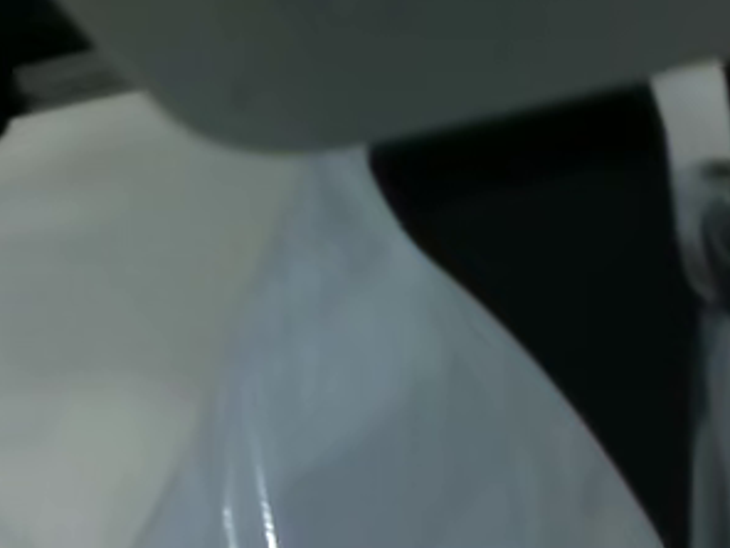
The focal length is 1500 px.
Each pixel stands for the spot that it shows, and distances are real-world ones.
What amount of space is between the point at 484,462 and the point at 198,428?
64 mm

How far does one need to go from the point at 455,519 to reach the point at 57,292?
113 mm

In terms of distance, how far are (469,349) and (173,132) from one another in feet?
0.32

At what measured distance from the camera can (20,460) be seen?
0.34 m

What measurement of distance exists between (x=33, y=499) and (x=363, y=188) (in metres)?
0.11

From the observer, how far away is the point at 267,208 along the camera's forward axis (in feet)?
1.18

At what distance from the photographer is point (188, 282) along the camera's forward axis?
35.2 centimetres

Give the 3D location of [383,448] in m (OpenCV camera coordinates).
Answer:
(0.004, 0.038, 0.322)

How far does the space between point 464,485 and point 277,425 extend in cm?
4.4

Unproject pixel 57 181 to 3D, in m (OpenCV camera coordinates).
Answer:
(-0.076, -0.023, 0.373)

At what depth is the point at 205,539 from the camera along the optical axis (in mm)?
318

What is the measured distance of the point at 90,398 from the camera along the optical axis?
34.0cm

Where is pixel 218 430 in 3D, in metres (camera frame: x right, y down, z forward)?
(-0.033, 0.035, 0.330)

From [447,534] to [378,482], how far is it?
1.9 cm

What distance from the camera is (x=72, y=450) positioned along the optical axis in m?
0.33

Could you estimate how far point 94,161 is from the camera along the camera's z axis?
374 mm

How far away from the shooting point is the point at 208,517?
32.1cm

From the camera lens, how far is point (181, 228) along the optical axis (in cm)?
36.0
